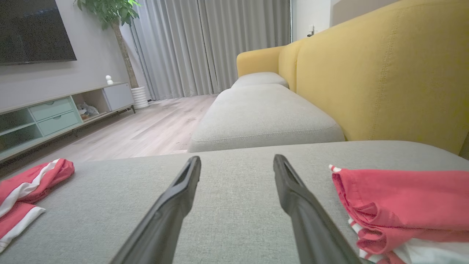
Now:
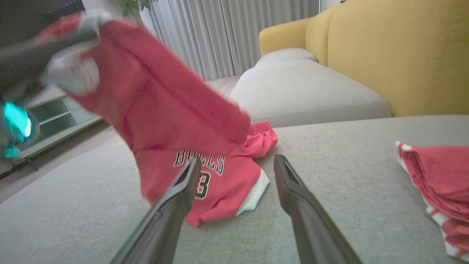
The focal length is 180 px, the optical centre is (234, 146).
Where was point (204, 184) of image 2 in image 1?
hidden
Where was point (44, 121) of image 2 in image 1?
[4, 132]
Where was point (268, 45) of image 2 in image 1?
[244, 67]
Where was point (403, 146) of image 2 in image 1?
[334, 169]
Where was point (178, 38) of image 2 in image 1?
[158, 54]
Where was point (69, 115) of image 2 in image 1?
[33, 126]
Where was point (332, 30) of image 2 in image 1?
[299, 60]
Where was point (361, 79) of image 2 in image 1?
[322, 105]
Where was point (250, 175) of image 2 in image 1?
moved
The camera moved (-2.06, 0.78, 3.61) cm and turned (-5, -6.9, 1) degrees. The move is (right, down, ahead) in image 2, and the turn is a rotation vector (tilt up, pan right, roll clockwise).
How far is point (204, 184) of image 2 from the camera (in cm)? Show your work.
Match in image 1: hidden, so can't triangulate
Estimated depth ≈ 20.7 cm
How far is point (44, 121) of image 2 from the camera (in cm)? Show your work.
Match in image 1: (4, 132)
Lens distortion: too large to triangulate
Estimated depth ≈ 156.6 cm
